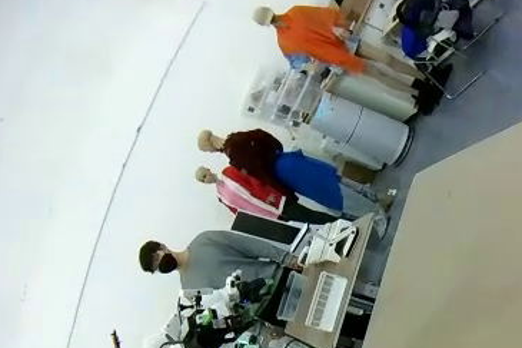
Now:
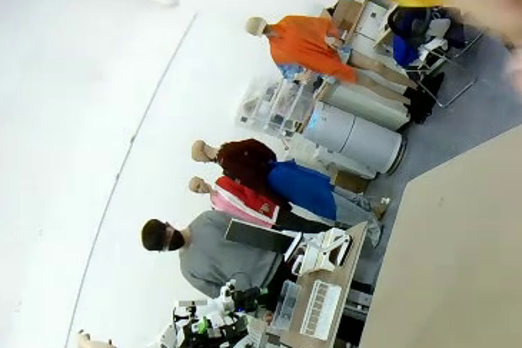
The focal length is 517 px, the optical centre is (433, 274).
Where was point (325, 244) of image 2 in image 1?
[331, 235]
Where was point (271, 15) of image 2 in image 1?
[277, 5]
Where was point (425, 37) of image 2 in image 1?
[433, 29]
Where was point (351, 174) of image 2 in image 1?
[358, 164]
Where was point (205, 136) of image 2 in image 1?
[211, 126]
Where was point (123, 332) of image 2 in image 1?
[126, 325]
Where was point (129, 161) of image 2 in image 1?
[135, 150]
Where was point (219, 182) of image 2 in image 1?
[225, 172]
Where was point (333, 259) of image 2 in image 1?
[340, 251]
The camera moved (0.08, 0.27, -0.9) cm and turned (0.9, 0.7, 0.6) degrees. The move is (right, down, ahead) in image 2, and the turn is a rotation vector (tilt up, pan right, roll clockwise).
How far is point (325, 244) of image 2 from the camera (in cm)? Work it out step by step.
Match in image 1: (331, 235)
Lens distortion: small
Without the rotation = (331, 235) rotated by (-0.9, -0.7, -0.6) degrees = (324, 244)
Shift in x = 324 - 325 = -1 px, too small to triangulate
Estimated depth ≈ 246.2 cm
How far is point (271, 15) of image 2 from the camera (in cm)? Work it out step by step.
Match in image 1: (277, 5)
Lens distortion: too large to triangulate
Estimated depth ≈ 412.6 cm
